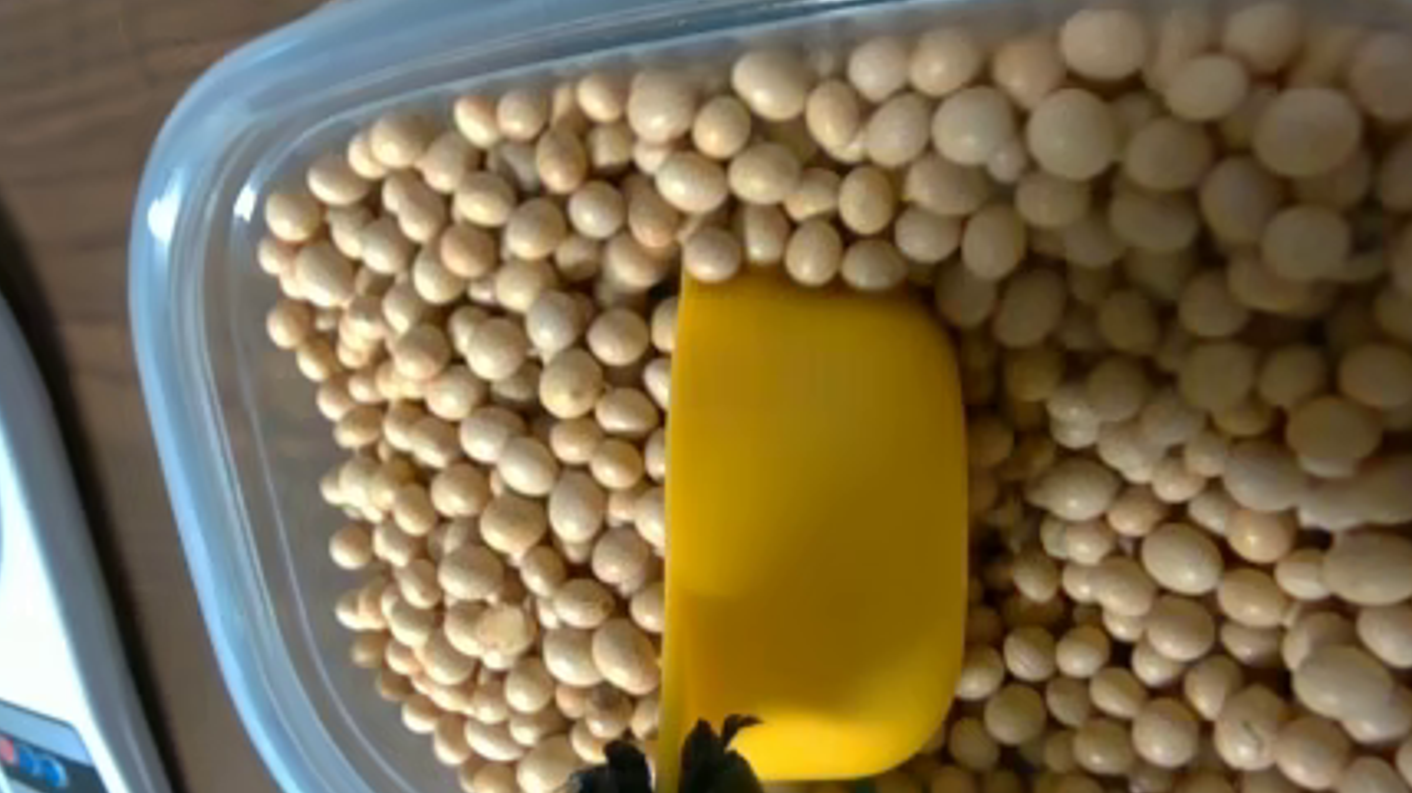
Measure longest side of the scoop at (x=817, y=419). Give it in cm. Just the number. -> 5.1
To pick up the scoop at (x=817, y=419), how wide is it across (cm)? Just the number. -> 3.0
